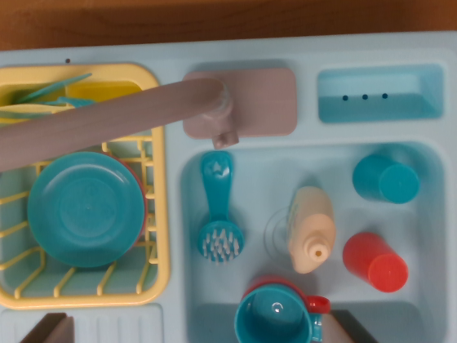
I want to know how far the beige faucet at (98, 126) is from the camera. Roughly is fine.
The camera is 21 centimeters from the beige faucet at (98, 126).
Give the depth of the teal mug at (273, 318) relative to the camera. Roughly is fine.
Approximately 40 centimeters.
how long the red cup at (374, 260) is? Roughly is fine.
That's around 6 centimeters.
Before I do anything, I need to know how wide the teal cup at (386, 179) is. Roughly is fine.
About 3 centimeters.
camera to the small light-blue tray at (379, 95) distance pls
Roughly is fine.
About 41 centimeters from the camera.
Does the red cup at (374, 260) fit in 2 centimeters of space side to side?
nope
